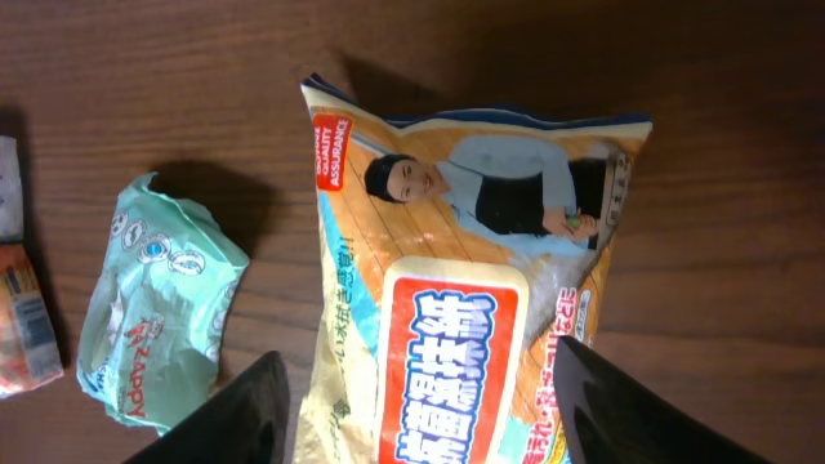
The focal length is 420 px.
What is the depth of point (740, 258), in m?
0.172
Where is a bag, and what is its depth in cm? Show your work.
Pixel: (473, 195)
Edges: (324, 269), (606, 275)
Size in pixels = √((606 - 324)² + (275 - 269)²) = 282 px
Physical size ≈ 9.8 cm
Depth = focal length × physical size / size in pixels = 420 × 9.8 / 282 = 14.6 cm
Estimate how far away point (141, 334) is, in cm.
17.8
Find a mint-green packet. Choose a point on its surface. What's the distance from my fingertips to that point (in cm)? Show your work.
Where the fingertips would meet: at (407, 383), depth ≈ 9.5 cm
Mint-green packet: at (175, 264), depth ≈ 17.3 cm
Ahead = object depth - fingertip depth = 17.3 - 9.5 = 7.8 cm
Right of the fingertips ≈ -9.7 cm
Down from the fingertips ≈ -2.0 cm
Distance = √(ahead² + right² + down²) = √(7.8² + (-9.7)² + (-2.0)²) = 12.6 cm
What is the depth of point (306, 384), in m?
0.206
